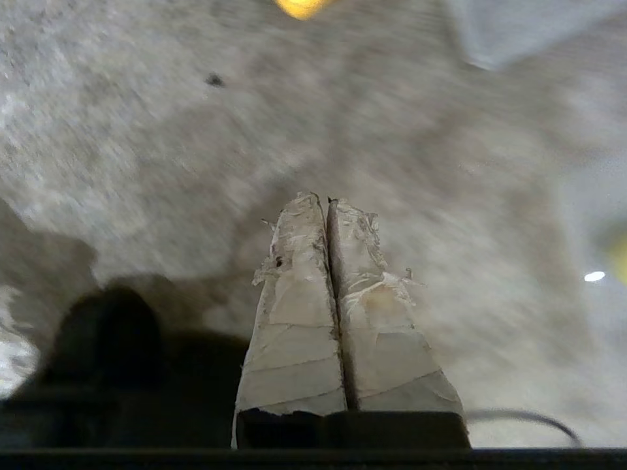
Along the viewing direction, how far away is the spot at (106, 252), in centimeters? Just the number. 49.6
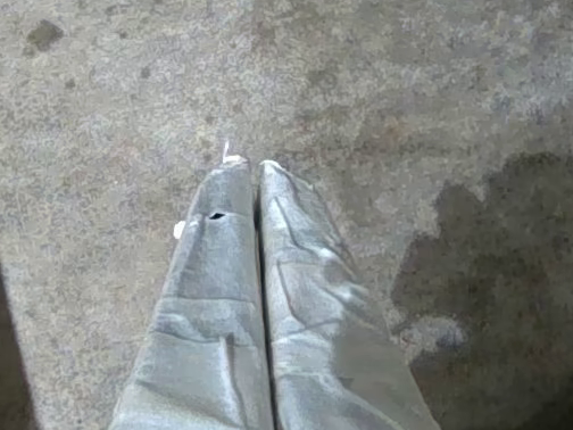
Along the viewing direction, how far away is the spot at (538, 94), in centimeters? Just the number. 54.3
